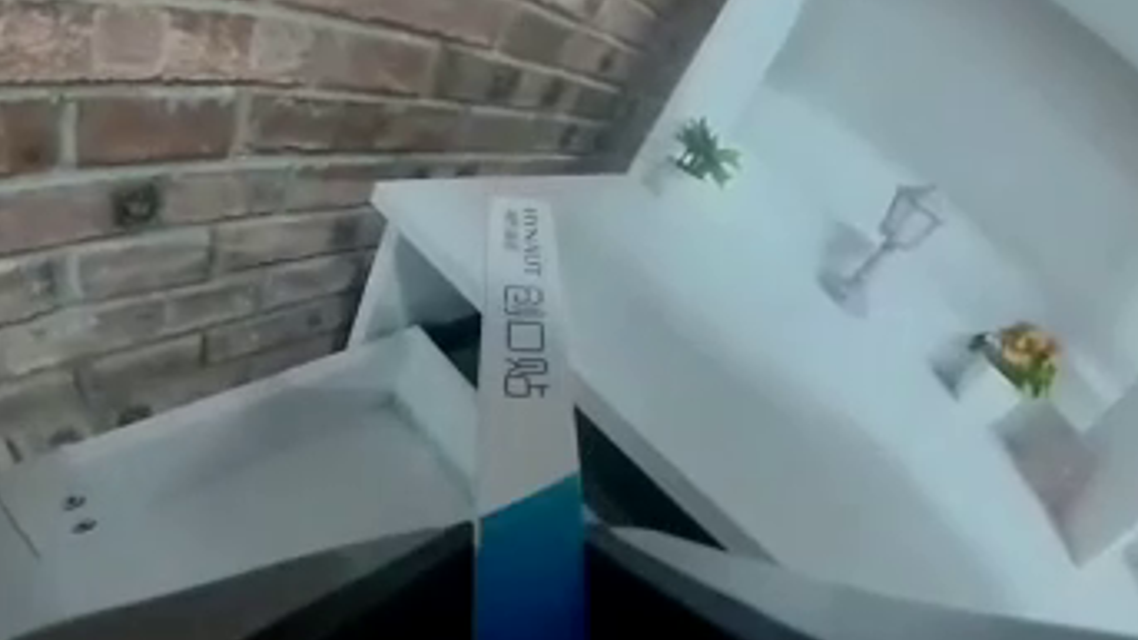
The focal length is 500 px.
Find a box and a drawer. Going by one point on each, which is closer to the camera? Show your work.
Box: at (535, 442), depth ≈ 10.6 cm
Drawer: at (230, 482), depth ≈ 30.7 cm
Compare the depths: 10.6 < 30.7
Answer: box
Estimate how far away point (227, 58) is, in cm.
29.1
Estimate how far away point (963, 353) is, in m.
0.540
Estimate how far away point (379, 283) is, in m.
0.357
